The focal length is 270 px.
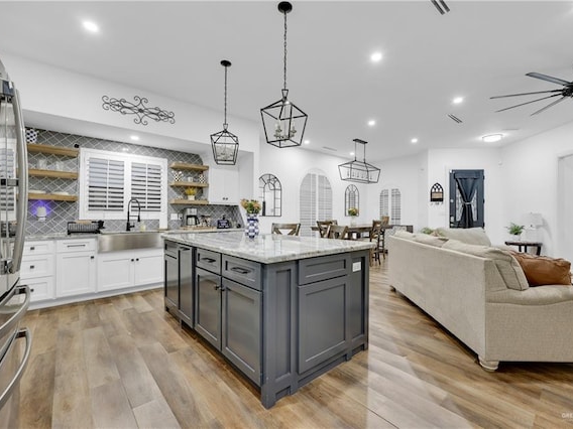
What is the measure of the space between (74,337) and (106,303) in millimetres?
1141

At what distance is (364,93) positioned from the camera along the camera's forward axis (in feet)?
13.7

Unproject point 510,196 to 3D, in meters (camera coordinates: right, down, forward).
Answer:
(5.74, -0.45, 6.72)

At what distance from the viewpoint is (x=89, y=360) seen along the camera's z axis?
240 cm

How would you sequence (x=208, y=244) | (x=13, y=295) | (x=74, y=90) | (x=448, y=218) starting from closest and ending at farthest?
1. (x=13, y=295)
2. (x=208, y=244)
3. (x=74, y=90)
4. (x=448, y=218)

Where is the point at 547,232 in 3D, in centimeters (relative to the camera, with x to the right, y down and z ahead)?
(568, 39, 569)

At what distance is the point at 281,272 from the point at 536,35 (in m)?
3.57

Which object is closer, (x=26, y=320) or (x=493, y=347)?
(x=493, y=347)

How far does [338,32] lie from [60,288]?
4739 millimetres

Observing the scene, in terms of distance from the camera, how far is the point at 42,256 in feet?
12.2

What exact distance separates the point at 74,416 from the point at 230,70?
3694mm

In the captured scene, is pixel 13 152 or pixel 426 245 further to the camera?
pixel 426 245

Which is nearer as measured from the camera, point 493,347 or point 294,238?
point 493,347

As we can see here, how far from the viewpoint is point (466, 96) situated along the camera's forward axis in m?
4.19

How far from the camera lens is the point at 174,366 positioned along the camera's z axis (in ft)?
7.47

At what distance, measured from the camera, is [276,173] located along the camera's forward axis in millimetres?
7011

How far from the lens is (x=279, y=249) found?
6.87 feet

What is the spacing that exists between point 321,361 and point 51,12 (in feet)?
13.0

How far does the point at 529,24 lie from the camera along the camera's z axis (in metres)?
2.57

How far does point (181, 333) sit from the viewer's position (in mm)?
2892

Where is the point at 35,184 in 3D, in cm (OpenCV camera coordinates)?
(-366, -44, 413)

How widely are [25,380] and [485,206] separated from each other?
897cm

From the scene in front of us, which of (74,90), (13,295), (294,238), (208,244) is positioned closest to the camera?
(13,295)
